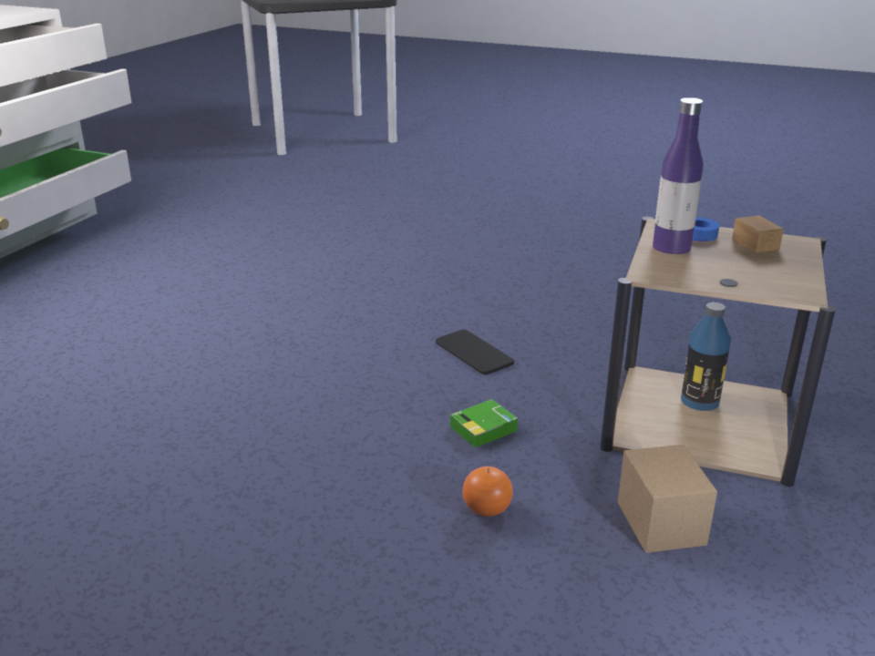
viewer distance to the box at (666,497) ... 1.2 m.
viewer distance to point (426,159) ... 2.8 m.
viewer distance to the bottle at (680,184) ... 1.3 m.
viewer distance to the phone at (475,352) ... 1.7 m.
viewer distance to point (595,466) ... 1.4 m.
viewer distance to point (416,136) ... 3.0 m.
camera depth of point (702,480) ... 1.2 m.
